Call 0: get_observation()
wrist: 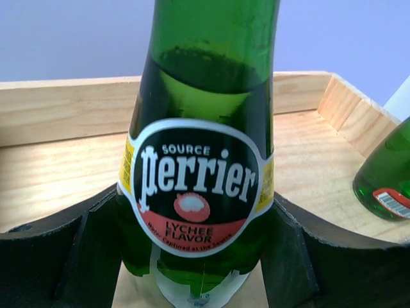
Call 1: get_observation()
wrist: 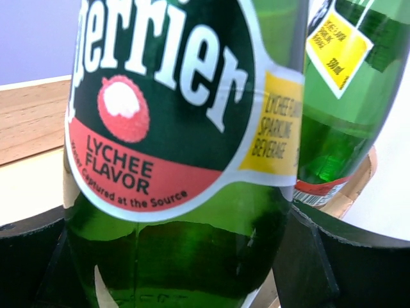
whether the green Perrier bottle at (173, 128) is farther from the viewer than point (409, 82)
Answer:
No
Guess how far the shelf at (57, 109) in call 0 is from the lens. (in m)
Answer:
0.209 metres
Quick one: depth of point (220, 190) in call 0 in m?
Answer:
0.086 metres
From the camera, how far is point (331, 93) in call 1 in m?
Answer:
0.125 metres
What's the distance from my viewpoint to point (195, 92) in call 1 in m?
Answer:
0.057 metres
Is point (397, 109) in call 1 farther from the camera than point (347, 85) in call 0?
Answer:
Yes
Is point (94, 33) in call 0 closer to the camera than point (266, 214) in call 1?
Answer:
No
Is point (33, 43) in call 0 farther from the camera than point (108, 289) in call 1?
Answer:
Yes
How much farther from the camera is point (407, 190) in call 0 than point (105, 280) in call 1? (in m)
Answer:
0.134 metres
